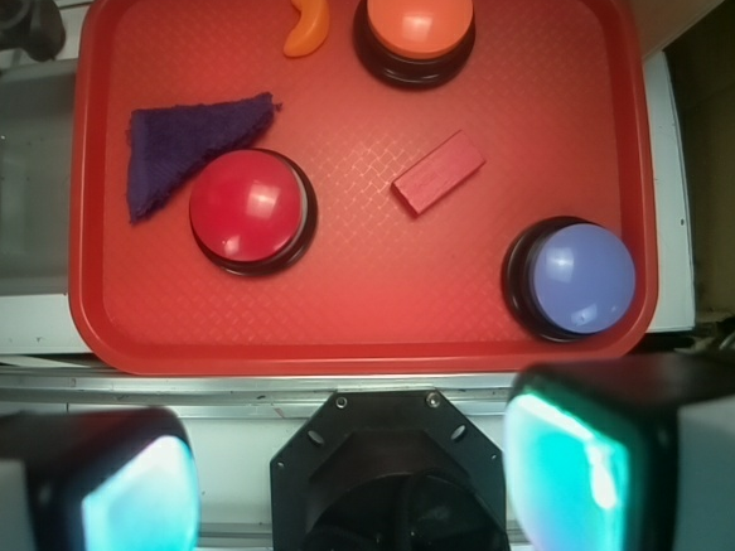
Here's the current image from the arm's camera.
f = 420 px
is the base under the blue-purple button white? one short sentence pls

No, the base under that button is black.

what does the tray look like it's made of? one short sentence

It looks like molded plastic with a textured surface.

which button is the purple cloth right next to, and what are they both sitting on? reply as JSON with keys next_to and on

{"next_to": "red button", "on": "red tray"}

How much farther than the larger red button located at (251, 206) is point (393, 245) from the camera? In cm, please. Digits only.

4

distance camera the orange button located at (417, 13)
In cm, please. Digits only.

26

